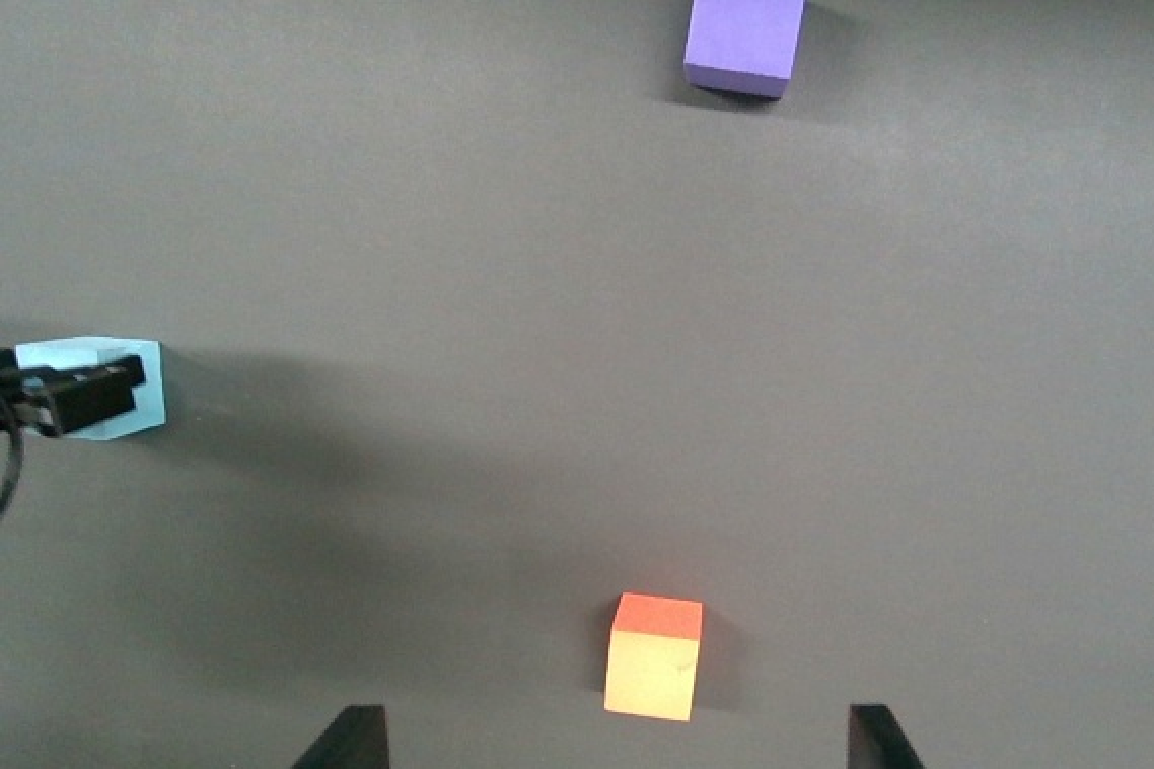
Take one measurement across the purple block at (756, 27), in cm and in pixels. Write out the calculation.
Real size ≈ 6.0 cm
Opposite edges: (691, 17), (797, 34)
Apparent size = √((797 - 691)² + (34 - 17)²) = 107 px
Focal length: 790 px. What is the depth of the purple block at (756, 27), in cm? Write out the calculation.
Distance = focal length · real size / apparent size = 790 · 6.0 / 107 = 44.3 cm
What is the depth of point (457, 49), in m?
0.507
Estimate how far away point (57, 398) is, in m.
0.468
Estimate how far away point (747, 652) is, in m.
0.586
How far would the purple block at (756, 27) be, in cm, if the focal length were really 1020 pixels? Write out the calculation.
Distance = focal length · real size / apparent size = 1020 · 6.0 / 107 = 57.2 cm
